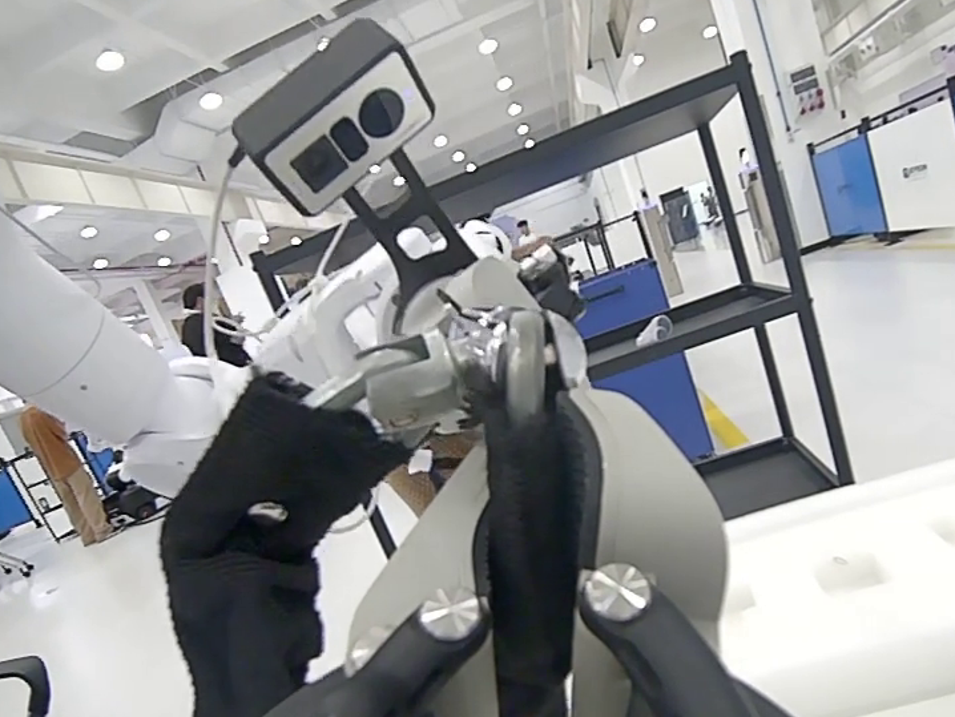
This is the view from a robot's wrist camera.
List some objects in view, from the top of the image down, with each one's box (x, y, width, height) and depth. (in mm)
blue partition panel: [813, 134, 74, 104], 4934 mm
black metal shelf: [696, 438, 143, 81], 1243 mm

